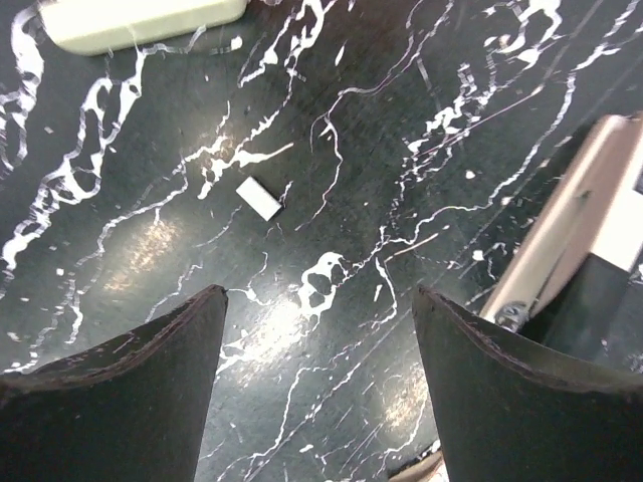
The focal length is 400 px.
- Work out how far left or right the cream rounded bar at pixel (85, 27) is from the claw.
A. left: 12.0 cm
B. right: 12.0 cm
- A. left: 12.0 cm
